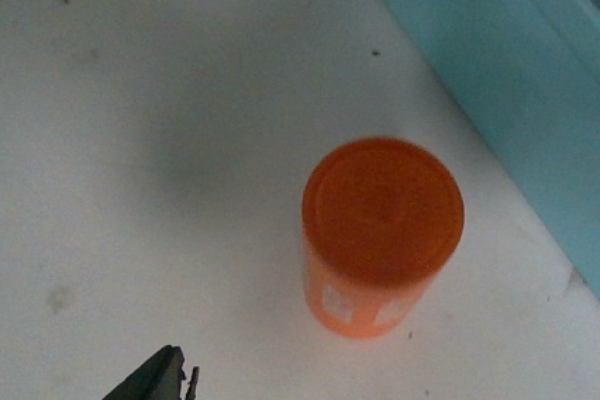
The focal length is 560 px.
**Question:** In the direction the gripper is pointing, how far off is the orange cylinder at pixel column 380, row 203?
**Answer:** Approx. 66 mm

